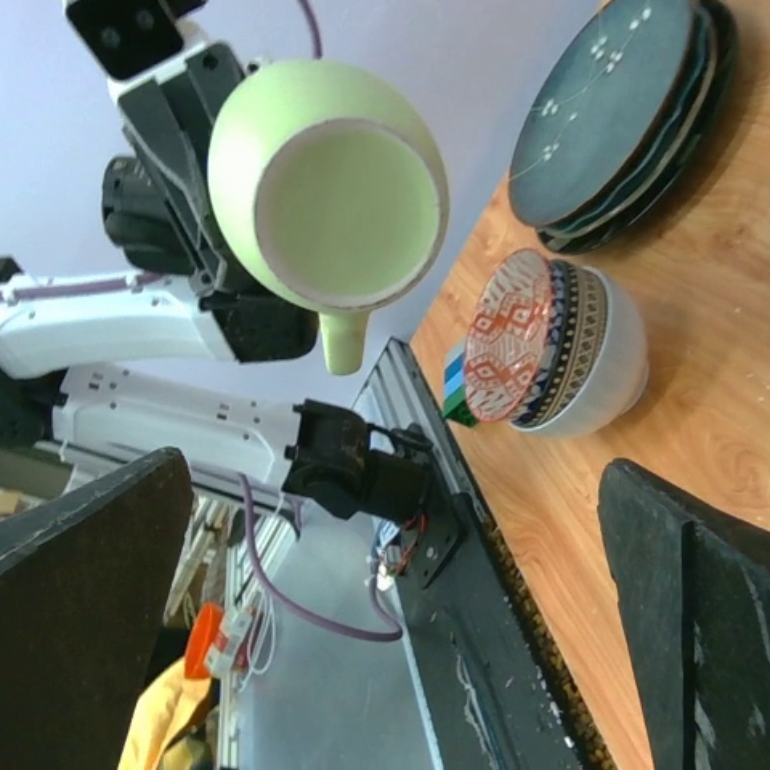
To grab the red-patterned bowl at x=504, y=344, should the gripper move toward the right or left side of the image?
right
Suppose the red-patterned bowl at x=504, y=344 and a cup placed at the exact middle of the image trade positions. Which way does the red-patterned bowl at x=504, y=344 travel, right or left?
left
